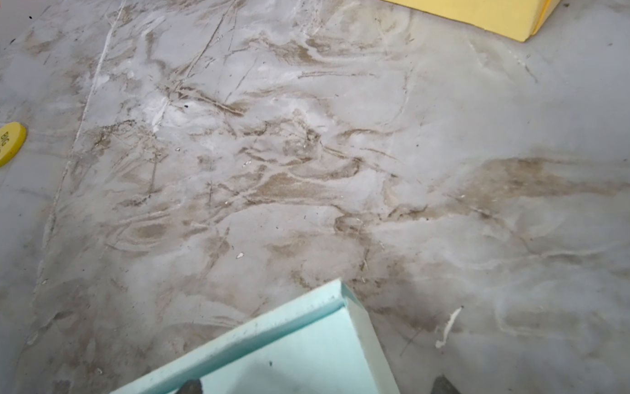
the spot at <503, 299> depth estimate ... 124 millimeters
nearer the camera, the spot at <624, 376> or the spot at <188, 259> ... The spot at <624, 376>
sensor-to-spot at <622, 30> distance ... 162 millimeters
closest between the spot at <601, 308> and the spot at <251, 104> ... The spot at <601, 308>
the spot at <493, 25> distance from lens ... 181 millimeters
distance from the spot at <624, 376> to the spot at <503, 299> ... 41 millimeters
